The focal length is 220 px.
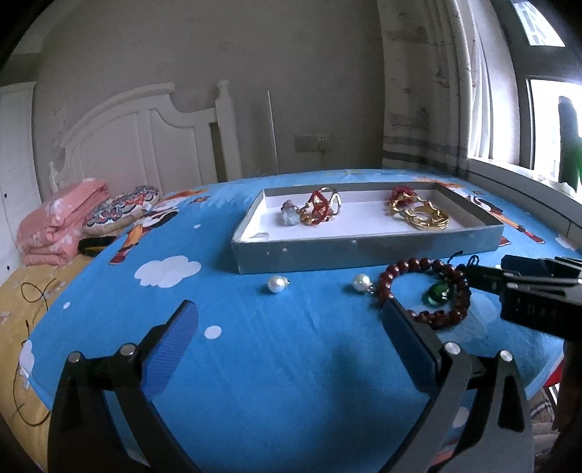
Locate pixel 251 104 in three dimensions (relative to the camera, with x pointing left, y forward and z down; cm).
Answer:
(17.8, 88.7, -61.7)

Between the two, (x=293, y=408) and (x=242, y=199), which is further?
(x=242, y=199)

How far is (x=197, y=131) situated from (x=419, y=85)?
963 mm

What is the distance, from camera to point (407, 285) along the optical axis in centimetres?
16.3

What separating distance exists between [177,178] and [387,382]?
3.815ft

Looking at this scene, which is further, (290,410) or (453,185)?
(453,185)

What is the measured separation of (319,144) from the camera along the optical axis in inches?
38.81

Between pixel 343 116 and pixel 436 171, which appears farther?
pixel 343 116

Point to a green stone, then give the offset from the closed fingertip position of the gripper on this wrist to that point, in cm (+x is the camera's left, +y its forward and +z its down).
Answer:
[437, 293], offset (-11.0, 0.8, 0.6)

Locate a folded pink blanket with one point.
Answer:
(62, 222)

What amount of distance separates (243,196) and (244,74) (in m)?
0.784

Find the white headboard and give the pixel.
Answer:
(146,138)

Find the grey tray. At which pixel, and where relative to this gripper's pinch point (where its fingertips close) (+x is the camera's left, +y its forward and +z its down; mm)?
(364, 251), offset (-63, 52, -24)

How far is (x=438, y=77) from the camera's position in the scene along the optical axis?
0.469 meters

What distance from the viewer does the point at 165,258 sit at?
242mm

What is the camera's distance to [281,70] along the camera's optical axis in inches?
32.18

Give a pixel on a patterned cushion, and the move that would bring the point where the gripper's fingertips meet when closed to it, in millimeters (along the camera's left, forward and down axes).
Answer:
(124, 207), offset (598, 511, -148)

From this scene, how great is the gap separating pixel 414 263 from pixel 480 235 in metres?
0.091

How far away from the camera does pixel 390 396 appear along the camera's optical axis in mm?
88

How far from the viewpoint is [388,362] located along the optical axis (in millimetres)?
107

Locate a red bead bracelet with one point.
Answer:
(411, 264)

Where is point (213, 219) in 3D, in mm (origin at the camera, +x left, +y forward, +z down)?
(121, 339, -31)

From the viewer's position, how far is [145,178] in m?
0.982
